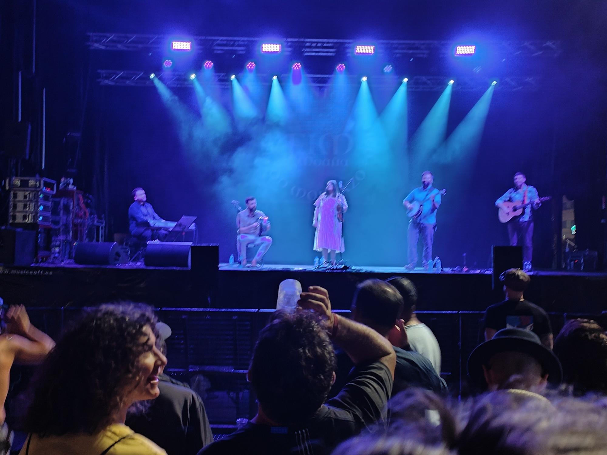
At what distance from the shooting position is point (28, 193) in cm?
696

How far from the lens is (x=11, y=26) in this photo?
7766 millimetres

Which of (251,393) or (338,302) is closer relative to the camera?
(251,393)

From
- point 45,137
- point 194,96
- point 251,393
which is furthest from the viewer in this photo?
point 194,96

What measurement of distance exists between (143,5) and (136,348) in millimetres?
9138

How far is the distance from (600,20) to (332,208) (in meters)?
6.31

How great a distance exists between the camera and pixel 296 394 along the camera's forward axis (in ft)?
4.19

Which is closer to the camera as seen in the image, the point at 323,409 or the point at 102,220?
the point at 323,409

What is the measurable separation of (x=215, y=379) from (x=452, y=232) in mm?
8247

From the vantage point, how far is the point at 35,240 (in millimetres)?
6848

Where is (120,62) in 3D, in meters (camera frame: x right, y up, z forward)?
(-4.41, 3.98, 10.86)

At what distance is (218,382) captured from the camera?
16.8 feet

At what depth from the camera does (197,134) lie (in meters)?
11.9

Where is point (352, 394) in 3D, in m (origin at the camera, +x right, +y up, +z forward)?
(0.16, -0.56, 1.50)

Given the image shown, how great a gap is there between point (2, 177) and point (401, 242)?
886 cm

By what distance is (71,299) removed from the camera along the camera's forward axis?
6.15 meters

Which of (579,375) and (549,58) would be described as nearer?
(579,375)

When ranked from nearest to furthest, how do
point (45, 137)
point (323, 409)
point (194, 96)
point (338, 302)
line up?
point (323, 409) → point (338, 302) → point (45, 137) → point (194, 96)

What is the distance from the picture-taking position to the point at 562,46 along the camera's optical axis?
31.5 ft

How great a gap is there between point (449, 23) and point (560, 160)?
429 cm

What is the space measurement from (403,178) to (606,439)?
11712mm

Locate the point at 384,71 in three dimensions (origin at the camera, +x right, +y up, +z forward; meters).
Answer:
(1.95, 3.77, 10.89)

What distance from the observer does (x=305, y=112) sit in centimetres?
1158
